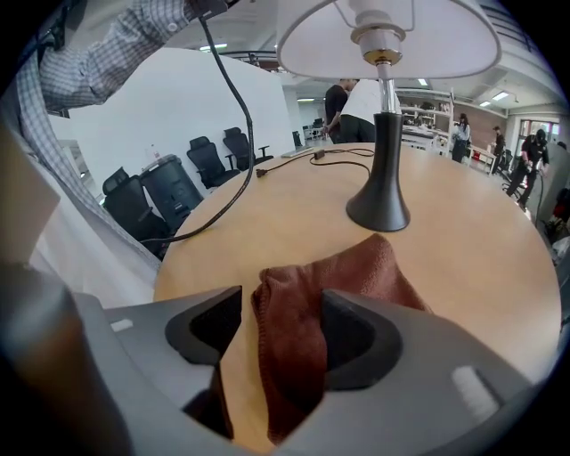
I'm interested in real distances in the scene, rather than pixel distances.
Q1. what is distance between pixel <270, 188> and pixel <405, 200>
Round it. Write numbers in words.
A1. Twenty-eight centimetres

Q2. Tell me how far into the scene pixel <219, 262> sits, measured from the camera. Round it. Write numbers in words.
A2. Seventeen centimetres

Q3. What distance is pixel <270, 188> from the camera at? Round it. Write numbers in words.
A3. Thirty-two centimetres

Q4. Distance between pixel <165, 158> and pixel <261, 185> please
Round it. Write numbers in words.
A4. One hundred eighty centimetres

